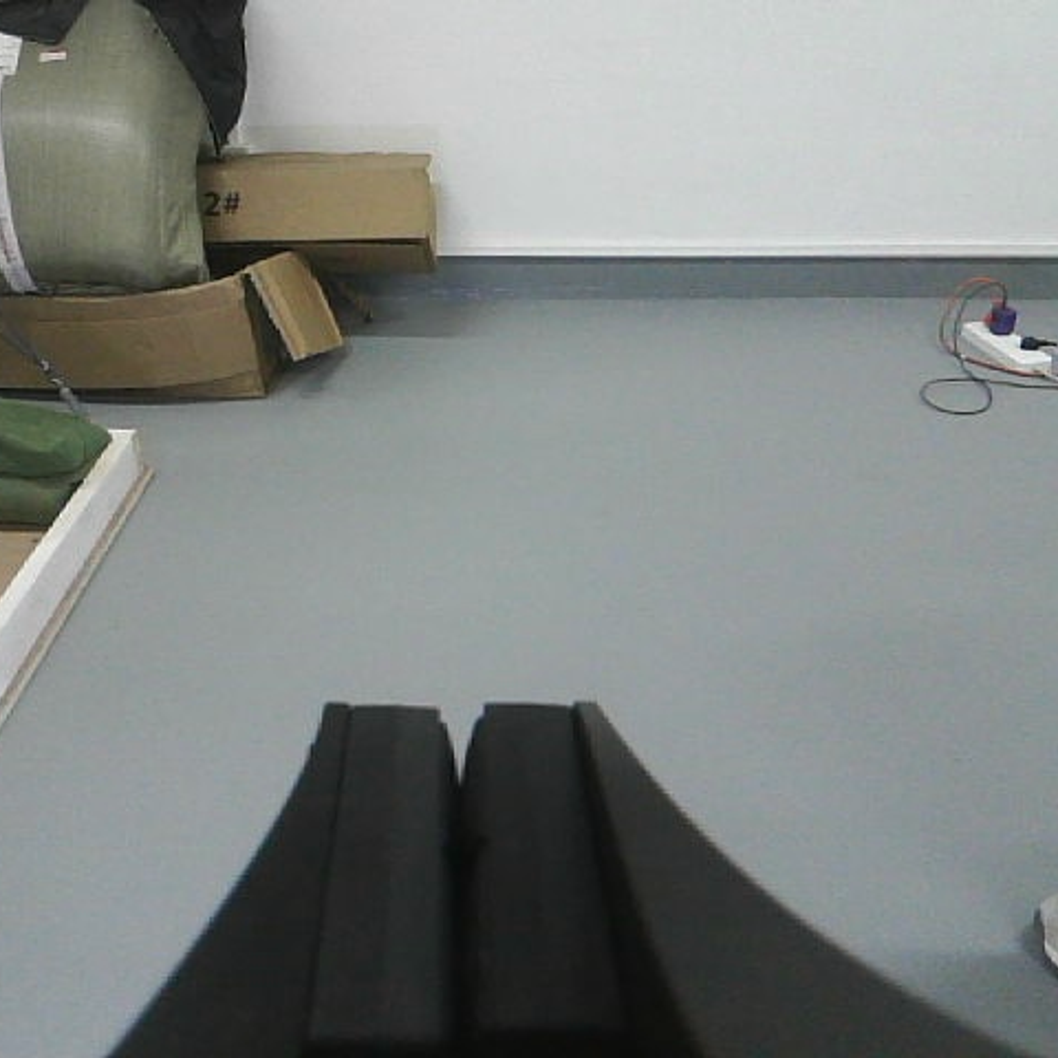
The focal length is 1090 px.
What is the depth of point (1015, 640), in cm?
153.9
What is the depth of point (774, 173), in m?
2.481
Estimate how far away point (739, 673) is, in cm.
149.2
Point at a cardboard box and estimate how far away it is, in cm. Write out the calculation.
Position in the image: (351, 210)
Opposite edges: (317, 155), (317, 267)
Apparent size = 267 - 155 = 112 px
True size: about 24.8 cm
Distance from the camera = focal length * true size / apparent size = 1090 * 24.8 / 112 = 241.4 cm
